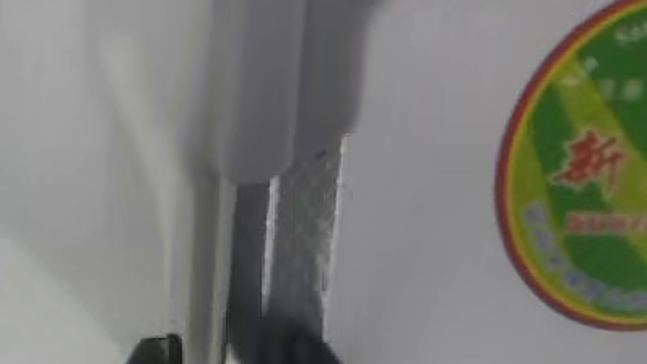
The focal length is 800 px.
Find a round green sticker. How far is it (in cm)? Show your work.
Location: (631, 156)
Opposite edges: (616, 0), (616, 327)
Span in pixels = 327 - 0 = 327 px
Actual span ≈ 5.3 cm
Depth = focal length * actual span / span in pixels = 800 * 5.3 / 327 = 13.0 cm
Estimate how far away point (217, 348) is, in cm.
12.4
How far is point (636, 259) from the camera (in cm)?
12.8
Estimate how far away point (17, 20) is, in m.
0.109
